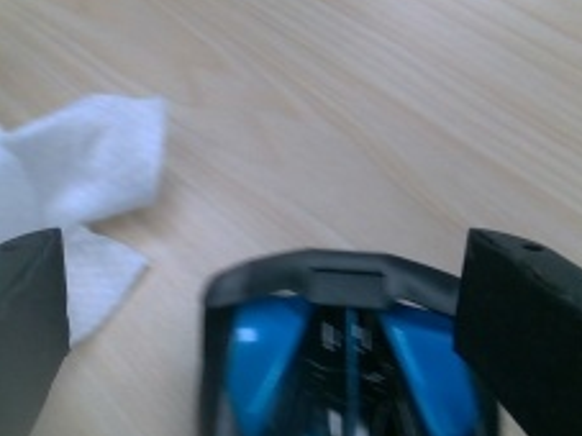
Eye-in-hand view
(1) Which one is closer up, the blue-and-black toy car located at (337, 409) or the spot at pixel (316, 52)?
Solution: the blue-and-black toy car located at (337, 409)
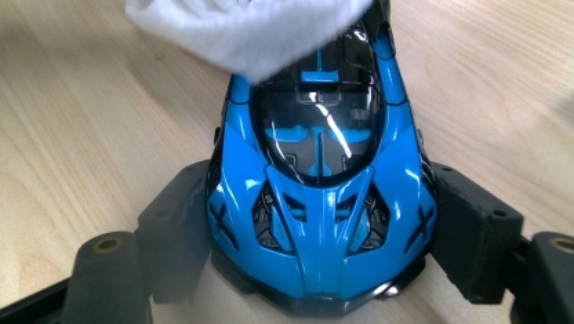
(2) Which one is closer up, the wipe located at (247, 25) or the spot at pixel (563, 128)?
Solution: the wipe located at (247, 25)
